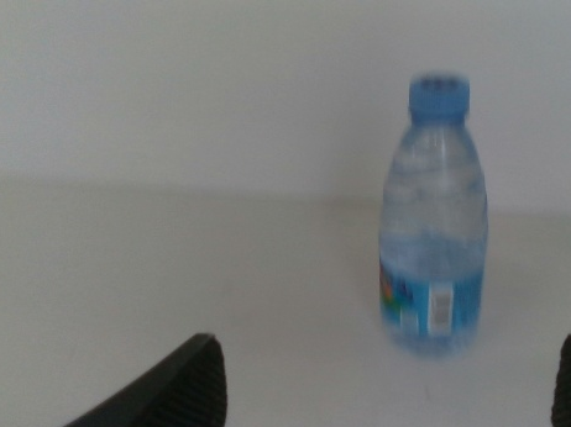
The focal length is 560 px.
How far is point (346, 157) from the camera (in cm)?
51.2
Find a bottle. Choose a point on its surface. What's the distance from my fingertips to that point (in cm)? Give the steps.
Where the fingertips would meet: at (393, 370), depth ≈ 11.9 cm
Bottle: at (430, 320), depth ≈ 33.8 cm
Ahead = object depth - fingertip depth = 33.8 - 11.9 = 21.9 cm
Right of the fingertips ≈ 3.5 cm
Down from the fingertips ≈ 2.8 cm
Total distance = sqrt(ahead^2 + right^2 + down^2) = sqrt(21.9^2 + 3.5^2 + 2.8^2) = 22.4 cm
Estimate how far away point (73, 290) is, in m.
0.43
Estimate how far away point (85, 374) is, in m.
0.35
